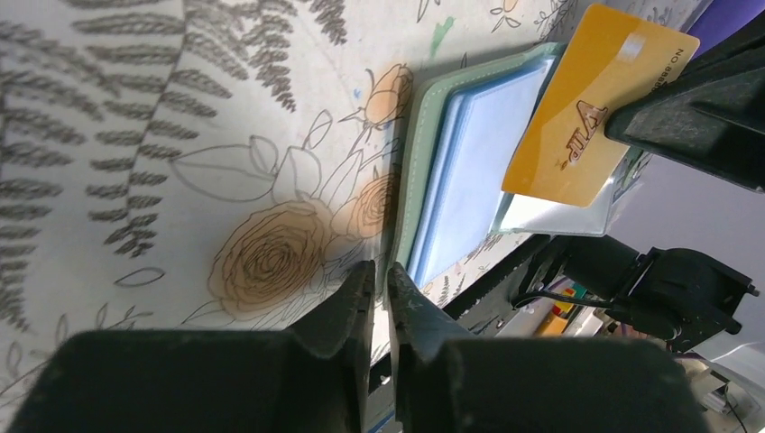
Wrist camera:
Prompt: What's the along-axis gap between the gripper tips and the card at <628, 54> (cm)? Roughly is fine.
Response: 7 centimetres forward.

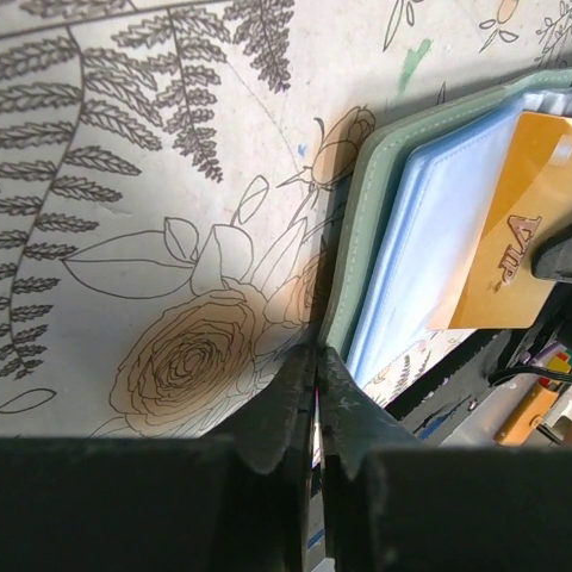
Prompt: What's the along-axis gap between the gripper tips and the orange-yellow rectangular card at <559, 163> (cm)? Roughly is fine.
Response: 6 centimetres forward.

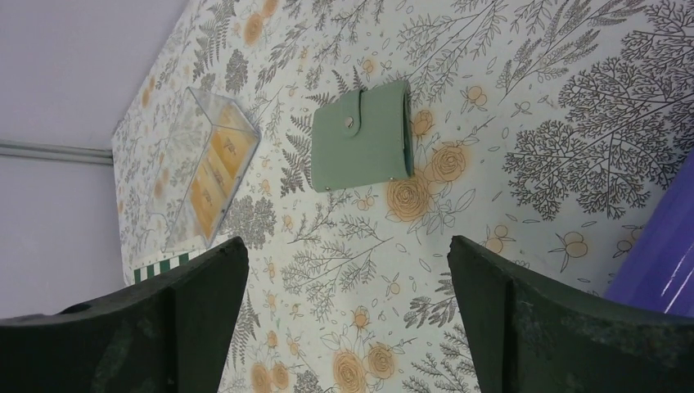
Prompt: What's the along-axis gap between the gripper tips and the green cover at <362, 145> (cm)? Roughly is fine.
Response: 14 centimetres forward.

